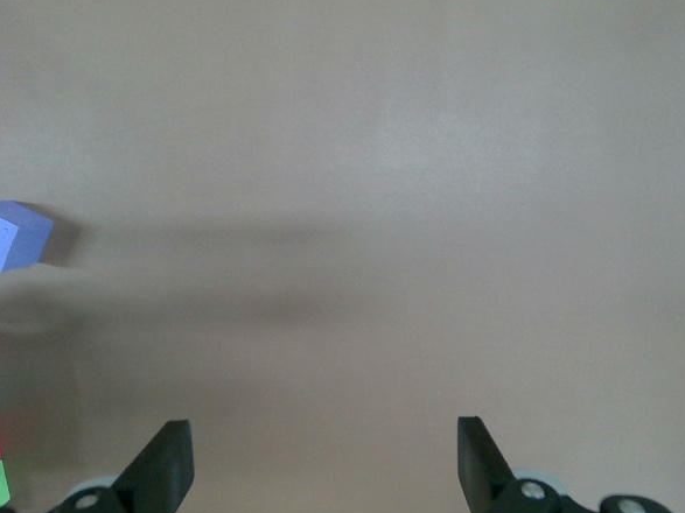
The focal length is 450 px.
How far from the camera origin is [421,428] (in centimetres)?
60.1

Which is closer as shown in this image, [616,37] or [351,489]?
[616,37]

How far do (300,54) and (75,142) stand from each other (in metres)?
0.294

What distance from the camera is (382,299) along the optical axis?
0.575 metres

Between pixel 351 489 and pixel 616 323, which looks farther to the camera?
pixel 351 489

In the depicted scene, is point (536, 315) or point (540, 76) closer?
point (540, 76)

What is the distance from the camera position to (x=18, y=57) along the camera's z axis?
0.542 m

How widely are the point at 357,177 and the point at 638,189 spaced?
0.349 meters

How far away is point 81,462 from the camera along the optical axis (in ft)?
2.035

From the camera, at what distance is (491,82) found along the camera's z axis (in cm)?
53.1

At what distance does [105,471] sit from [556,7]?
0.827 m

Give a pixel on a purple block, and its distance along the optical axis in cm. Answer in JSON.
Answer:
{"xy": [9, 234], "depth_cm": 50.6}

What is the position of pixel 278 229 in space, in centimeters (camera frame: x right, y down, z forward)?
(-7.9, -3.4, 56.5)

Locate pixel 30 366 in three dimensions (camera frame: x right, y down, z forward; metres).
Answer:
(-0.409, 0.145, 0.600)

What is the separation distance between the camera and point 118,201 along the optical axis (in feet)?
1.853

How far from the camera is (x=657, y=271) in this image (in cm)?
55.8

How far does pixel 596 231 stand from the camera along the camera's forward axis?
55.4 centimetres

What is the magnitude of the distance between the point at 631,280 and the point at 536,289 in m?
0.123
